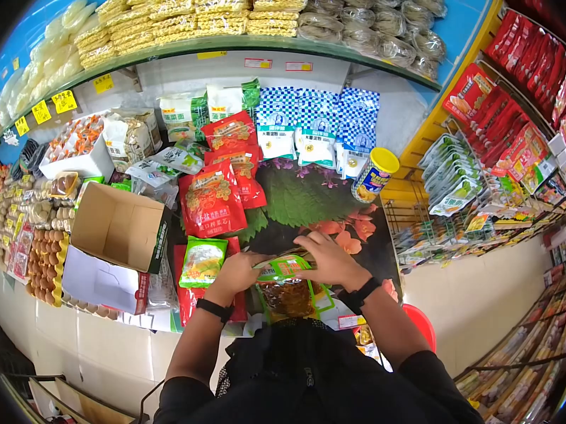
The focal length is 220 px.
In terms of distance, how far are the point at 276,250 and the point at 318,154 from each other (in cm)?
40.3

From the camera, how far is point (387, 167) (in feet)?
1.990

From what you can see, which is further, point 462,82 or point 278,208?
point 278,208

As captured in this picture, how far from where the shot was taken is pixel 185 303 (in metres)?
0.493

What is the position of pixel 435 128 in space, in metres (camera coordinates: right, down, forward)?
(0.459, -0.255, 0.506)

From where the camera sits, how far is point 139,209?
1.782 ft

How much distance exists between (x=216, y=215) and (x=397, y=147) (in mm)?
628

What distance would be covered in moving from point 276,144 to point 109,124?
64.5 centimetres

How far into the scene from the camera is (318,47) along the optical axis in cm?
36.7

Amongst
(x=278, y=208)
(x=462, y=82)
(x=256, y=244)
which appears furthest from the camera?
(x=278, y=208)

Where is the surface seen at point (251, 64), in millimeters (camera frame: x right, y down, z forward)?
(-113, -517, 633)

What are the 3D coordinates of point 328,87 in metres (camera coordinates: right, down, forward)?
(0.175, -0.488, 0.737)

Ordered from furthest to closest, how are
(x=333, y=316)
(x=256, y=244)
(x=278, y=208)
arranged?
1. (x=278, y=208)
2. (x=256, y=244)
3. (x=333, y=316)

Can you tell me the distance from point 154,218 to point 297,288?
0.440 m

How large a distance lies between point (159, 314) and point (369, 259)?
65.9 cm

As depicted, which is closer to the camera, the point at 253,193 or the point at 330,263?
the point at 330,263

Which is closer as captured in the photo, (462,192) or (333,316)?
(462,192)

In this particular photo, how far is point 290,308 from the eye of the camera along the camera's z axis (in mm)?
513

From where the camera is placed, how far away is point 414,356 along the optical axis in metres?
0.280

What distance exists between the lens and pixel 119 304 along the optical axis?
0.459 metres

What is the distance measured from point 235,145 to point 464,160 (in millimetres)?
744

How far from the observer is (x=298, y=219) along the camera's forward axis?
688 mm

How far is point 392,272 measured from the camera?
2.092 feet
